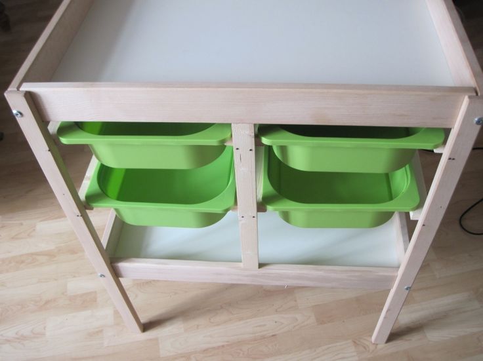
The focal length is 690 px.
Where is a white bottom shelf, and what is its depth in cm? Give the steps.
Location: (269, 243)
Edge pixels: (109, 241), (399, 245)
Size in pixels = √((399 − 109)² + (245 − 241)²) = 290 px
Physical size ≈ 66.1 cm
Distance from the camera = focal length × physical size / size in pixels = 690 × 66.1 / 290 = 157.3 cm
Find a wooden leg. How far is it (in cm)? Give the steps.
Location: (431, 212)
Edge pixels: (378, 342), (478, 98)
Size in pixels = √((478 − 378)² + (342 − 98)²) = 264 px
Physical size ≈ 46.6 cm
Distance from the camera = focal length × physical size / size in pixels = 690 × 46.6 / 264 = 121.8 cm
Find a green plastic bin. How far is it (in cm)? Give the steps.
Location: (348, 146)
Edge pixels: (262, 142), (440, 145)
Size in pixels = √((440 − 262)² + (145 − 142)²) = 178 px
Physical size ≈ 31.0 cm
Distance from the camera = focal length × physical size / size in pixels = 690 × 31.0 / 178 = 120.2 cm
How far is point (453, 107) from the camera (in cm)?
108.7
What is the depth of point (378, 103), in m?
1.094
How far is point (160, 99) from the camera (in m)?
1.118
